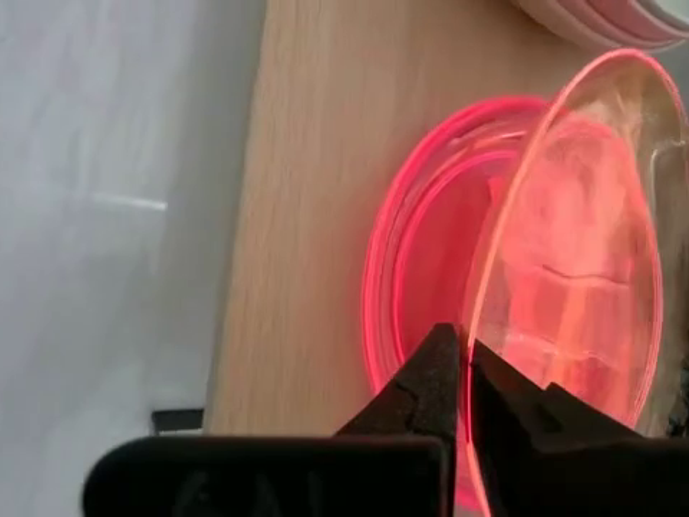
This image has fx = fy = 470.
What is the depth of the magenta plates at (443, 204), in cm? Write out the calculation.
Real size: about 10.2 cm
Opposite edges: (371, 384), (485, 101)
Size in the image = sqrt((485 - 371)^2 + (384 - 101)^2) = 305 px
Depth = focal length * real size / size in the image = 470 * 10.2 / 305 = 15.7 cm
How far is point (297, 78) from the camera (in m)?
0.141
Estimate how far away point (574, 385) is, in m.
0.163
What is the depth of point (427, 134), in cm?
16.5
